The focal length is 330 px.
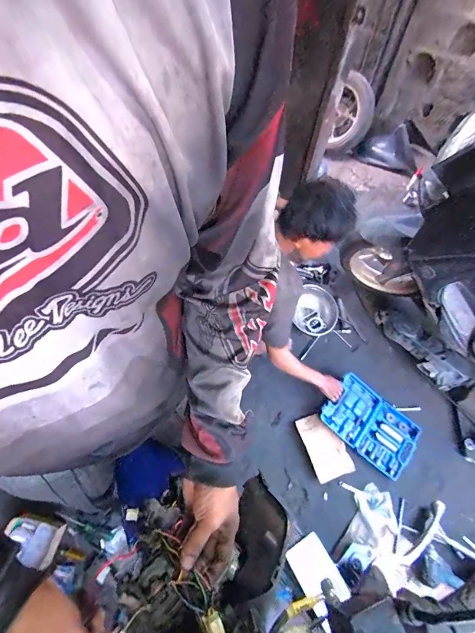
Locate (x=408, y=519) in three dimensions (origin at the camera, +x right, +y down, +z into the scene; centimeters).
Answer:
(65.7, 78.1, 127.5)

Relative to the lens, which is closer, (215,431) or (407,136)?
(215,431)

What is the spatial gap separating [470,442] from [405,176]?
5.411 feet

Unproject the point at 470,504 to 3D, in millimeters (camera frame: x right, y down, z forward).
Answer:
(881, 710, 1250)

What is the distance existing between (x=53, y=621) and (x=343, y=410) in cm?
124.7

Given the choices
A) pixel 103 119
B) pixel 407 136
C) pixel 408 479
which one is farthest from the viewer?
pixel 407 136

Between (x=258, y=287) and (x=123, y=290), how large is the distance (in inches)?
8.26

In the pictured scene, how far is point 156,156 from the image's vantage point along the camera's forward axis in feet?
0.523

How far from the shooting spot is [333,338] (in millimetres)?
1617

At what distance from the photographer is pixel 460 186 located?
0.995 meters

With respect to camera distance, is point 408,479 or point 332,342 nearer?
point 408,479

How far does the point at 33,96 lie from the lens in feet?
0.394

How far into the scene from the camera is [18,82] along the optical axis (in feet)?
0.382

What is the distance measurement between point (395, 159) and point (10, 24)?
2668 millimetres

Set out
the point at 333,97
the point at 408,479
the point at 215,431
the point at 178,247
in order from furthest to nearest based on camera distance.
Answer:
the point at 333,97 → the point at 408,479 → the point at 215,431 → the point at 178,247

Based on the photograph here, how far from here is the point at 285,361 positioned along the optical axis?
1.213 m

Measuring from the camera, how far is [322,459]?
1.305 metres

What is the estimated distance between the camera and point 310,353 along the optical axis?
5.277ft

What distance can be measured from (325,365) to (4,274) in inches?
60.79

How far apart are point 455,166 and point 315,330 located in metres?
0.848

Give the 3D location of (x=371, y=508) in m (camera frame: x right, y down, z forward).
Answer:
(0.505, 0.722, 1.244)

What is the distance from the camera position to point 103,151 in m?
0.141

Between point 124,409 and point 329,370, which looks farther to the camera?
point 329,370
